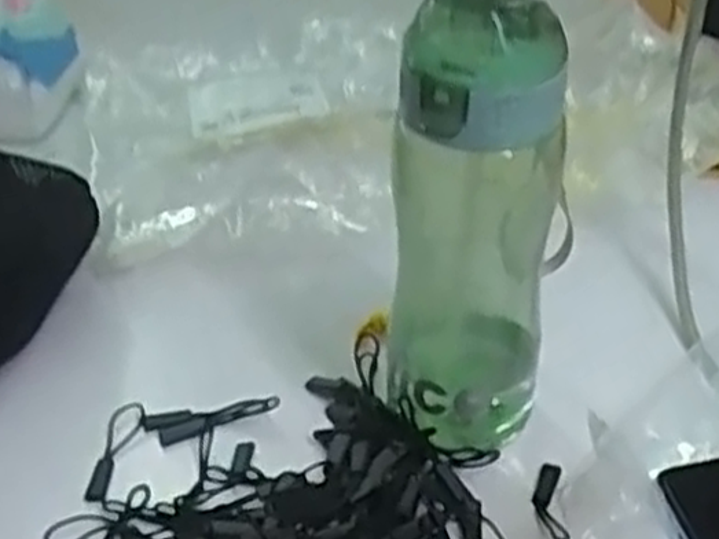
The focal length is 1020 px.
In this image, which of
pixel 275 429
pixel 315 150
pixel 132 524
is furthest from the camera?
pixel 315 150

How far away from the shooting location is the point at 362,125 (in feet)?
2.380

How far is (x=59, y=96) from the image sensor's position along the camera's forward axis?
31.00 inches

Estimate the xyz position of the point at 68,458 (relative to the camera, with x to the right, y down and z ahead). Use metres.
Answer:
(-0.136, 0.088, 0.475)

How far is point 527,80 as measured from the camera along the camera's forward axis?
393 millimetres

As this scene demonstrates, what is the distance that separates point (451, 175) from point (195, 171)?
254 millimetres

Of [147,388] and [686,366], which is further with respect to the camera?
[147,388]

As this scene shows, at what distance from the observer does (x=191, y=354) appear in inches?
23.87

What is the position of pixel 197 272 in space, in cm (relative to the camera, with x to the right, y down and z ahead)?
(-9.6, 0.2, 60.4)

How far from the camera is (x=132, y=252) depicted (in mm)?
594

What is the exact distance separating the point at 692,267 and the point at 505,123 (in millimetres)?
230

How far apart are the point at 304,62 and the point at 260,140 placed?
0.468 ft

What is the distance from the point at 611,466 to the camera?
39.4 centimetres

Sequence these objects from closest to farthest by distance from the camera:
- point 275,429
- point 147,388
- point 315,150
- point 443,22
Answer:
point 443,22 < point 275,429 < point 147,388 < point 315,150

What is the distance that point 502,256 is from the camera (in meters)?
0.490

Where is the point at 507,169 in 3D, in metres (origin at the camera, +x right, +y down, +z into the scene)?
(0.066, -0.044, 0.457)

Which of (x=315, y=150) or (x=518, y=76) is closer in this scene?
(x=518, y=76)

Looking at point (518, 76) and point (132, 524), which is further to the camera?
point (132, 524)

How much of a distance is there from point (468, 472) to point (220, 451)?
0.117 m

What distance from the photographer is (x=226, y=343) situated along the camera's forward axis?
0.620 meters

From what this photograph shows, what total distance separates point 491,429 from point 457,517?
0.180 ft

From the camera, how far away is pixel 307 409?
1.655ft

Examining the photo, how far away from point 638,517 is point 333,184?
1.007 feet
